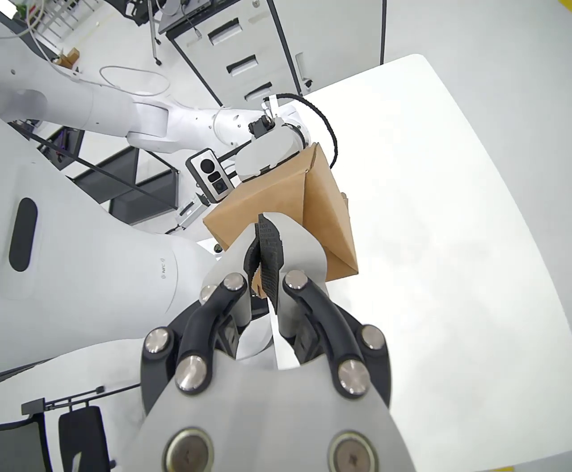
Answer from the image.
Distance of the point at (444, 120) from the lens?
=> 511mm
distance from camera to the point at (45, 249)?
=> 202mm
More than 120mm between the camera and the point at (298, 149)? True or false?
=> true
